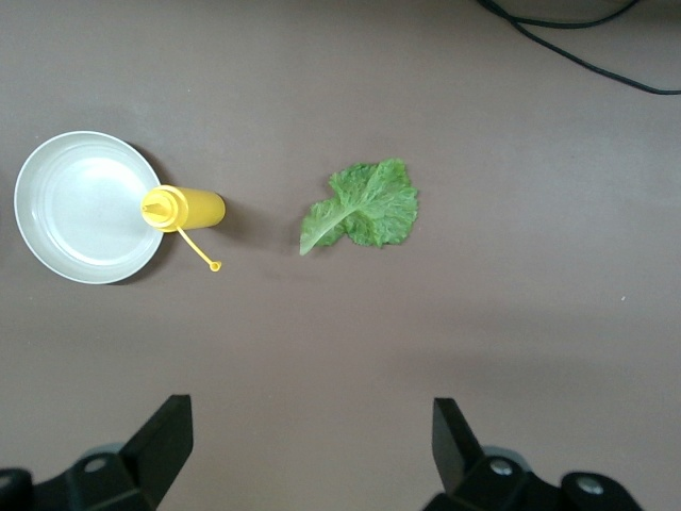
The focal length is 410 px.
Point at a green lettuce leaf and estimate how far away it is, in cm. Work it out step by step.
Location: (372, 208)
Edges: (309, 211), (416, 199)
Apparent size = sqrt((416 - 309)^2 + (211 - 199)^2) = 108 px
Real size: about 14.1 cm
Distance = focal length * real size / apparent size = 410 * 14.1 / 108 = 53.5 cm
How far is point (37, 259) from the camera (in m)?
0.567
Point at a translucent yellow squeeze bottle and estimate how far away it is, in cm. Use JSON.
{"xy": [171, 208], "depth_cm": 40.3}
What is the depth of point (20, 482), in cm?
9.8
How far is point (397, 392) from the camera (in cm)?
58.6
